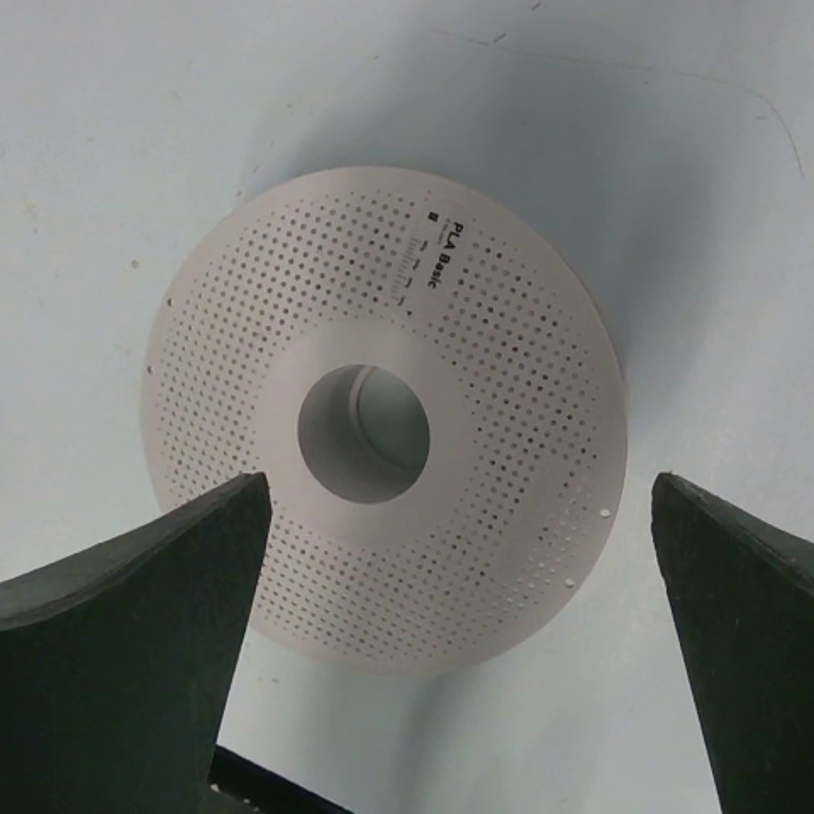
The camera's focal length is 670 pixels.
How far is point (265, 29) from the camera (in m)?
0.31
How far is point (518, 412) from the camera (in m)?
0.24
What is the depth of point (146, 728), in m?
0.09
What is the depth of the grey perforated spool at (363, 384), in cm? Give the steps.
Actual size ≈ 19.5 cm
Edge pixels: (231, 215), (547, 620)
Size in pixels = sqrt((547 - 231)^2 + (620 - 215)^2) = 514 px
Distance = focal length * actual size / size in pixels = 670 * 19.5 / 514 = 25.4 cm
